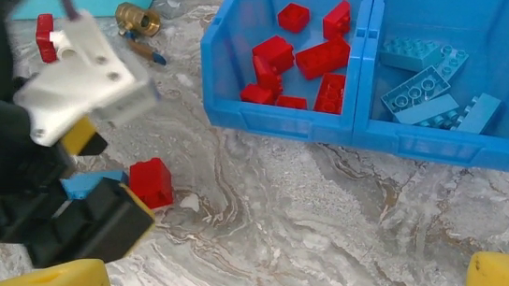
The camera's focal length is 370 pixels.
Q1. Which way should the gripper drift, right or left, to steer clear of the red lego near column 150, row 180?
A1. right

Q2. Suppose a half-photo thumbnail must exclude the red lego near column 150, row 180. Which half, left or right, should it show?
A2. right

